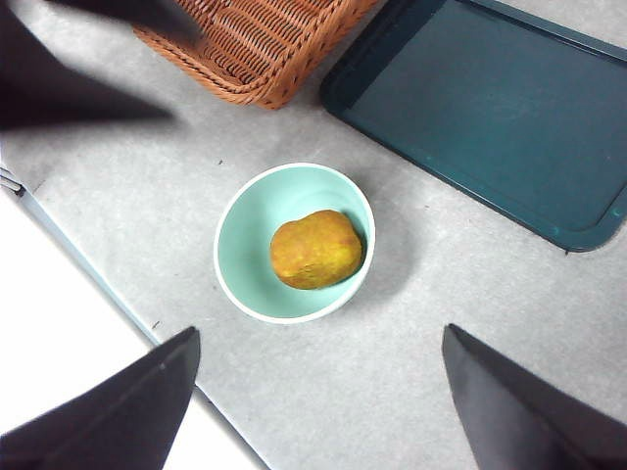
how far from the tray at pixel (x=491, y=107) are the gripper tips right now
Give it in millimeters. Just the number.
305

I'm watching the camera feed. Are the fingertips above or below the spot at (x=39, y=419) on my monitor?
above

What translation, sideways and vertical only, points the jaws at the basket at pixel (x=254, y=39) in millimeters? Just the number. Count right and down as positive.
-68, -93

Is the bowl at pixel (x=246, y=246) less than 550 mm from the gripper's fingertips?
yep

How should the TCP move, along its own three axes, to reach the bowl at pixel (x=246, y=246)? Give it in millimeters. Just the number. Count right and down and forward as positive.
-61, 65, 223

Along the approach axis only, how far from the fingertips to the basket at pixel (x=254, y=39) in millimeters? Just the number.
387

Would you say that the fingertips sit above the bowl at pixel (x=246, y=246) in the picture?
nope

